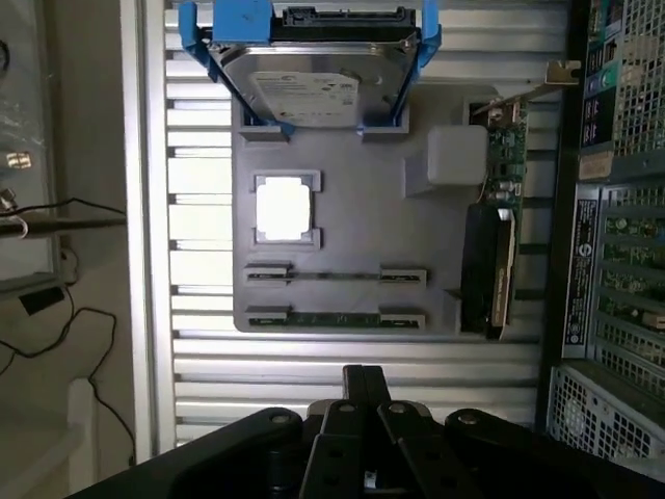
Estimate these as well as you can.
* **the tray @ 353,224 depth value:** 341 millimetres.
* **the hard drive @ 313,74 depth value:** 216 millimetres.
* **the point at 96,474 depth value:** 1279 millimetres.
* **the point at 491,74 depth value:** 333 millimetres.
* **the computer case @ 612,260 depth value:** 306 millimetres.
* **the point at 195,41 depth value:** 184 millimetres.
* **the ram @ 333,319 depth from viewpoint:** 336 millimetres.
